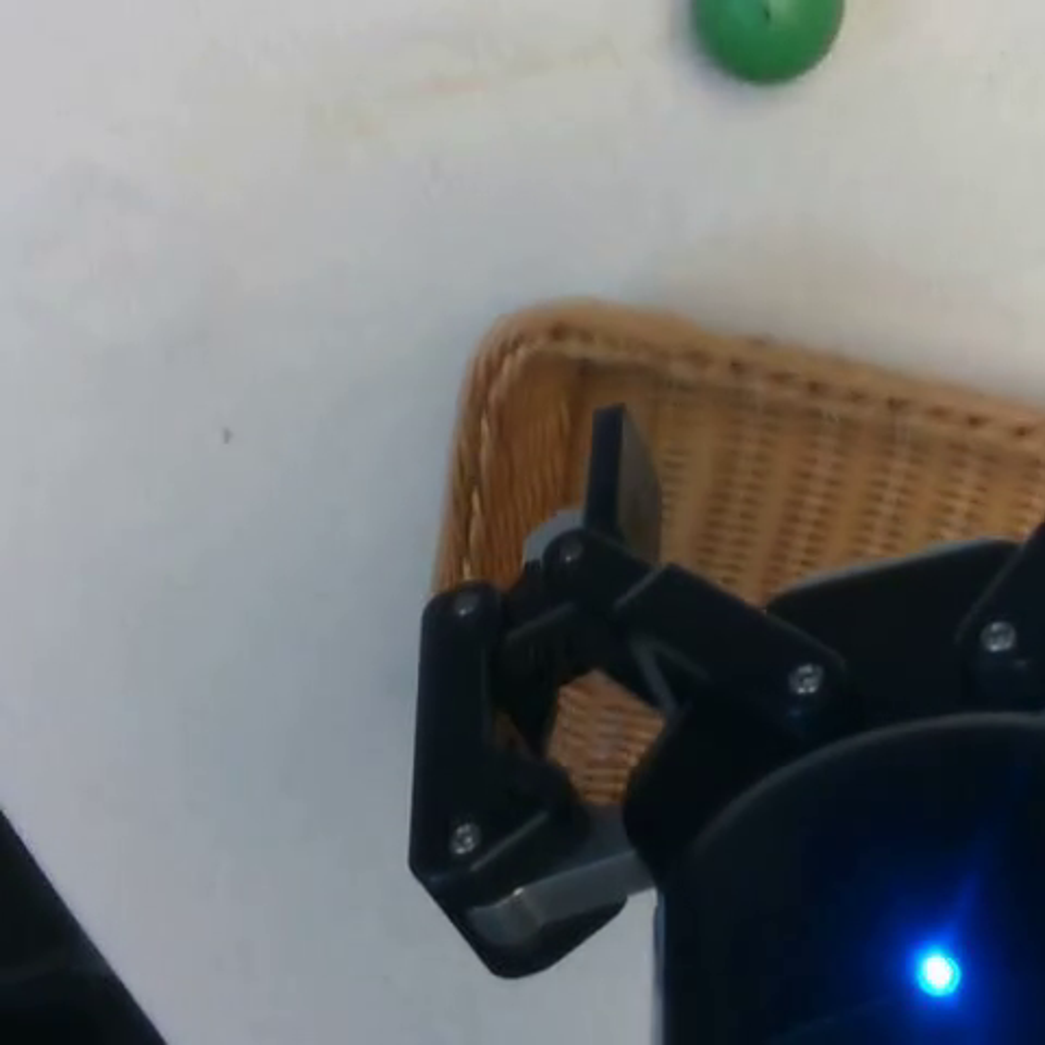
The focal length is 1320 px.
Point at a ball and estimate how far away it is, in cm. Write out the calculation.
Position in the image: (767, 31)
Endpoints: (697, 42), (832, 42)
Size in pixels = 832 − 697 = 135 px
Physical size ≈ 3.7 cm
Depth = focal length × physical size ÷ size in pixels = 1320 × 3.7 ÷ 135 = 36.2 cm
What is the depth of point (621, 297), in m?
0.435
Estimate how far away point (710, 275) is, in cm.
42.9
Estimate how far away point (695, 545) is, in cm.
47.0
